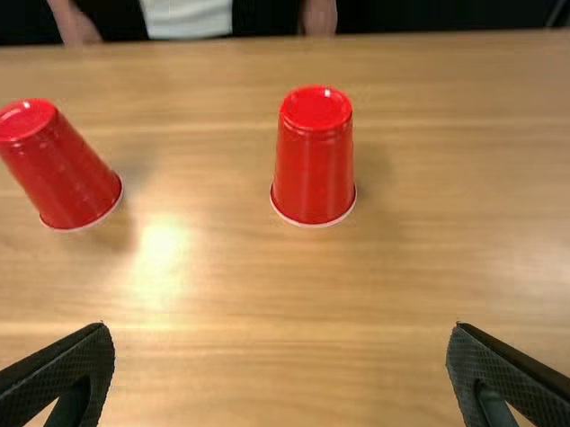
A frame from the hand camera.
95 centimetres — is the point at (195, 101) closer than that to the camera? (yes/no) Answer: Yes
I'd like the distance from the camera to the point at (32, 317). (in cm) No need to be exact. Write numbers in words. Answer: Thirty-two centimetres
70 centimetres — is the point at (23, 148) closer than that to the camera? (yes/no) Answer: Yes
